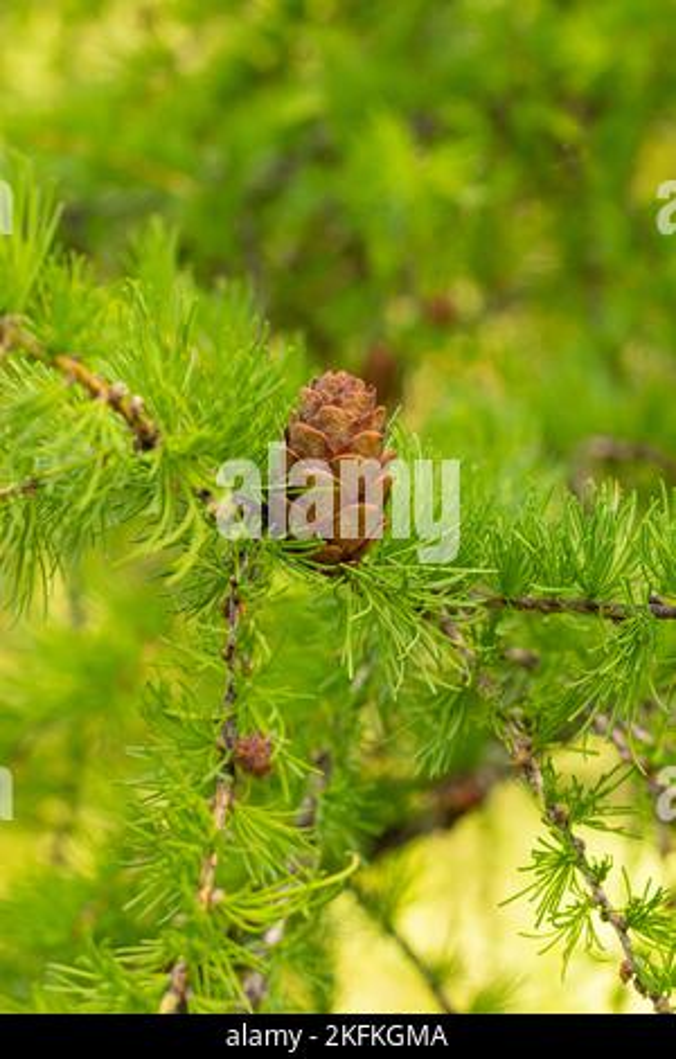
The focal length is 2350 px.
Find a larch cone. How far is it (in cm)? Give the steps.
Location: (336, 445)
Endpoints: (332, 372), (354, 562)
Span in the image = sqrt((354 - 332)^2 + (562 - 372)^2) = 191 px
Physical span ≈ 3.2 cm
Distance from the camera = focal length * physical span / span in the image = 2350 * 3.2 / 191 = 39.4 cm
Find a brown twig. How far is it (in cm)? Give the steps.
Location: (224, 773)
Endpoints: (188, 1008), (246, 562)
Span in the image = sqrt((246 - 188)^2 + (1008 - 562)^2) = 450 px
Physical span ≈ 7.4 cm
Distance from the camera = focal length * physical span / span in the image = 2350 * 7.4 / 450 = 38.6 cm
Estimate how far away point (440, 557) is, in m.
0.411
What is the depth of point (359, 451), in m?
0.400
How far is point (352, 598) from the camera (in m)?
0.412
